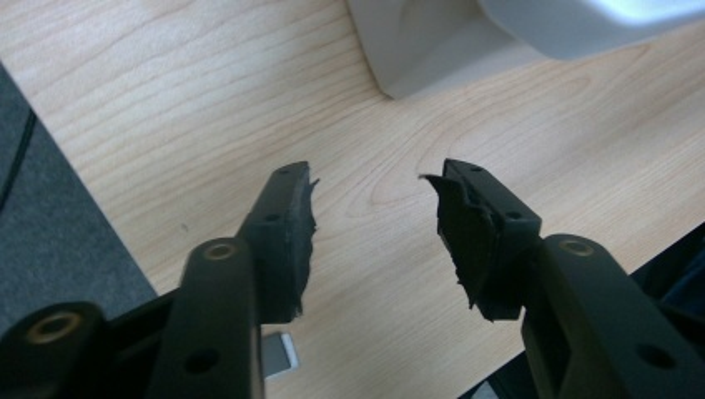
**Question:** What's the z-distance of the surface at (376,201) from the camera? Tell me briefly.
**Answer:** The range from the camera to the surface at (376,201) is 20.1 centimeters.

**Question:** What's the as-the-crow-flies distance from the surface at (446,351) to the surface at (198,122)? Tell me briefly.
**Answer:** The surface at (446,351) and the surface at (198,122) sit about 18.9 centimeters from each other.

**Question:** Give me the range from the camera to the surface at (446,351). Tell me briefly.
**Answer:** The camera is separated from the surface at (446,351) by 21.5 centimeters.

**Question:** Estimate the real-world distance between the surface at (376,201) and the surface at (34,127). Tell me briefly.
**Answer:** distance from the surface at (376,201) to the surface at (34,127) is roughly 88.3 centimeters

